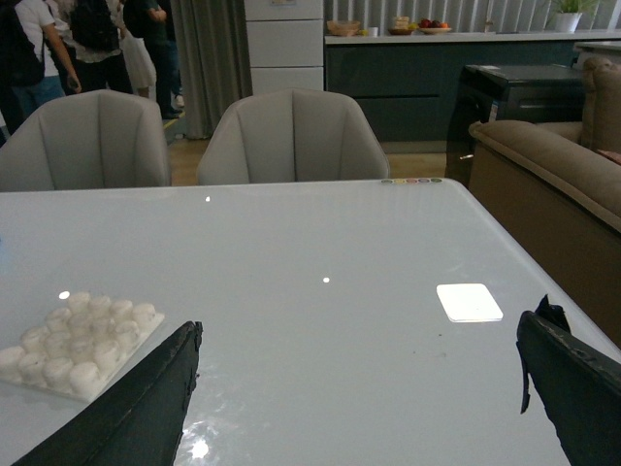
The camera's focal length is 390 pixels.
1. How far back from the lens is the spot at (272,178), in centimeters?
That's 101.1 cm.
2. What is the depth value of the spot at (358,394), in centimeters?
39.0 cm or so.
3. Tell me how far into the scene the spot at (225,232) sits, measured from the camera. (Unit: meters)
Looks like 0.687 m.
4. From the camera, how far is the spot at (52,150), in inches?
It's about 40.1 in away.
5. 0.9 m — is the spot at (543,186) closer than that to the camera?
no
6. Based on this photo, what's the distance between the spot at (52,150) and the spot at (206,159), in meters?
Around 0.450 m.
